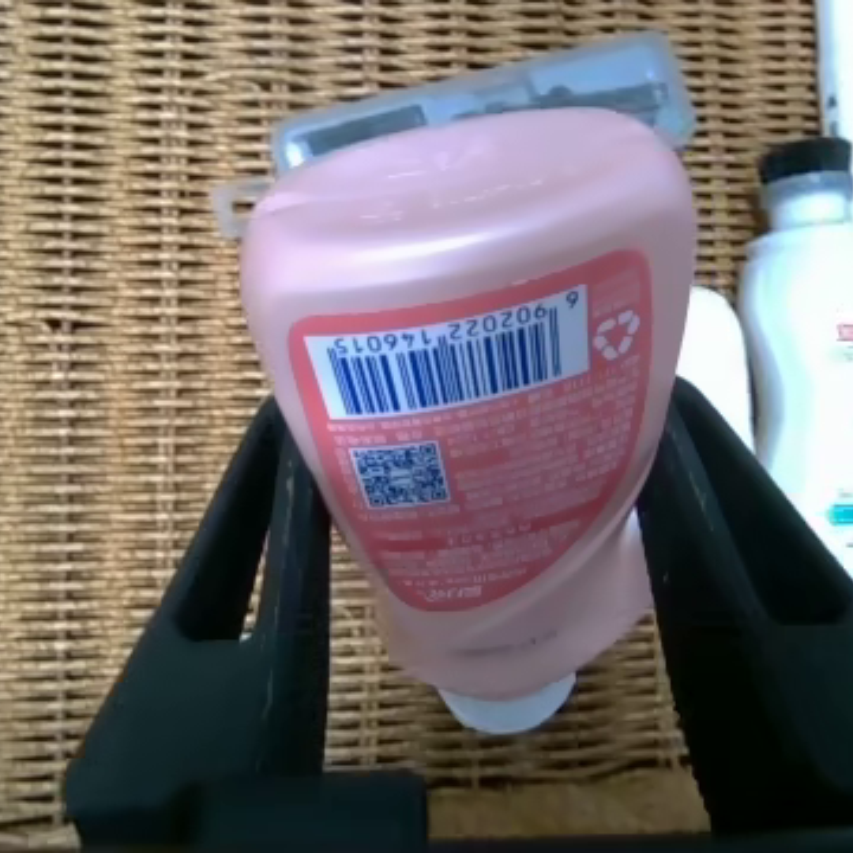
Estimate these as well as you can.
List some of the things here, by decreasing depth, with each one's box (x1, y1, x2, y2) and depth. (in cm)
white plastic object: [272, 33, 697, 175]; 23.5 cm
white plastic object: [678, 287, 753, 450]; 21.9 cm

